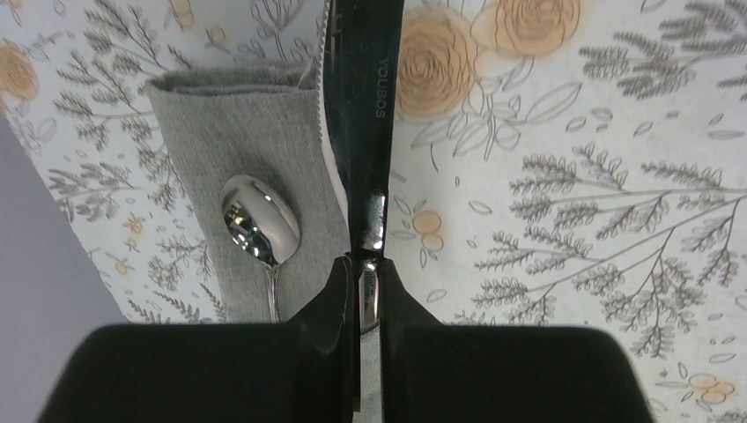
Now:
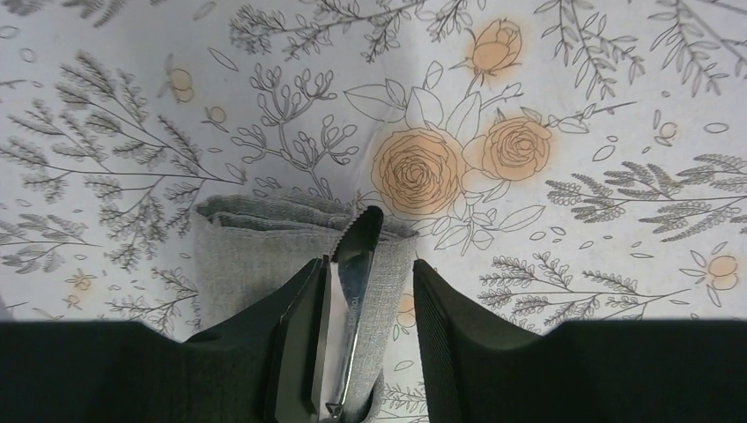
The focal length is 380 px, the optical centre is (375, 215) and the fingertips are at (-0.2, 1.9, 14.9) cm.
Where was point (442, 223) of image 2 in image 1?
[458, 122]
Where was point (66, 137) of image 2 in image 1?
[100, 83]
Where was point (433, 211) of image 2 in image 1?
[446, 110]
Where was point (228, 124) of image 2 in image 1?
[227, 43]
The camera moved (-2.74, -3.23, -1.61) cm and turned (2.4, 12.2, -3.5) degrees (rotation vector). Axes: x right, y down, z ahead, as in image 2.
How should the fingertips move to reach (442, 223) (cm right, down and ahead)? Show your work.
In image 1: (458, 122)
Lens distortion: small
Corrected for the turn = (458, 122) rotated by (-2.4, -12.2, 3.5) degrees = (380, 143)
Shift in y = 143 - 223 = -80 px
Pixels from centre = 143 - 215 = -72 px
Depth = (focal length × move down - pixels from centre × move ahead) / shift = (380 × (-3.23) - (-72) × (-1.61)) / (-80) = (-1227.4 - 115.92) / (-80) = -1343.32 / (-80) = 16.8 cm
Right of the camera = (x - centre x) × depth / focal length = (442 - 375) × 16.8 / 380 = 3.0 cm
Down from the camera = (y - centre y) × depth / focal length = (223 - 215) × 16.8 / 380 = 0.4 cm
From the fingertips = (right, down, depth) - fingertips = (3.0, 0.4, 16.8) - (-0.2, 1.9, 14.9) = (3.2, -1.5, 1.9) cm
Between the fingers? no
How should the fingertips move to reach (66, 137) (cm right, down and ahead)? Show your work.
In image 1: (100, 83)
Lens distortion: small
Corrected for the turn = (100, 83) rotated by (-2.4, -12.2, 3.5) degrees = (-31, 53)
Shift in x = -31 - 66 = -97 px
Pixels from centre = -31 - 375 = -406 px
Depth = (focal length × move right - pixels from centre × move ahead) / shift = (380 × (-2.74) - (-406) × (-1.61)) / (-97) = (-1041.2 - 653.66) / (-97) = -1694.86 / (-97) = 17.5 cm
Right of the camera ≈ -14.5 cm
Down from the camera ≈ -3.6 cm
From the fingertips = (right, down, depth) - fingertips = (-14.5, -3.6, 17.5) - (-0.2, 1.9, 14.9) = (-14.3, -5.5, 2.6) cm
Between the fingers? no
